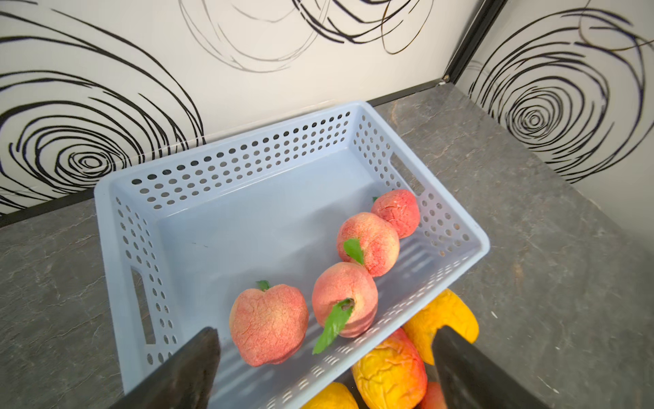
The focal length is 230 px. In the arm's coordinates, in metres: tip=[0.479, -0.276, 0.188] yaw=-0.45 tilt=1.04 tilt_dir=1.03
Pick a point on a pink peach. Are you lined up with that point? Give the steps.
Pink peach: at (269, 322)
Spot straight below the gripper: (299, 351)
Offset right in the picture: about -0.030 m
Offset up in the picture: about 0.019 m
Picture right, in the arm's axes = (cos(yaw), sin(yaw)) = (cos(-0.45), sin(-0.45)) = (0.900, -0.435)
Picture up, in the arm's axes = (-sin(yaw), cos(yaw)) = (0.435, 0.900)
Move = offset right * picture right + offset up * picture up = -0.030 * (0.900, -0.435) + 0.019 * (0.435, 0.900) = (-0.019, 0.030) m
New position = tip + move = (0.479, -0.276) + (-0.019, 0.030) = (0.460, -0.246) m
Distance to move = sqrt((-0.019)^2 + 0.030^2) = 0.036 m
Lined up (within 0.02 m)? 0.036 >= 0.02, so no
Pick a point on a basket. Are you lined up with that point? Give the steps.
Basket: at (226, 145)
Spot straight below the gripper: (299, 351)
Offset right in the picture: about -0.102 m
Offset up in the picture: about 0.196 m
Picture right, in the arm's axes = (cos(yaw), sin(yaw)) = (cos(-0.45), sin(-0.45)) = (0.900, -0.435)
Picture up, in the arm's axes = (-sin(yaw), cos(yaw)) = (0.435, 0.900)
Move = offset right * picture right + offset up * picture up = -0.102 * (0.900, -0.435) + 0.196 * (0.435, 0.900) = (-0.007, 0.221) m
New position = tip + move = (0.479, -0.276) + (-0.007, 0.221) = (0.472, -0.055) m
Distance to move = sqrt((-0.007)^2 + 0.221^2) = 0.221 m
Lined up (within 0.02 m)? 0.221 >= 0.02, so no
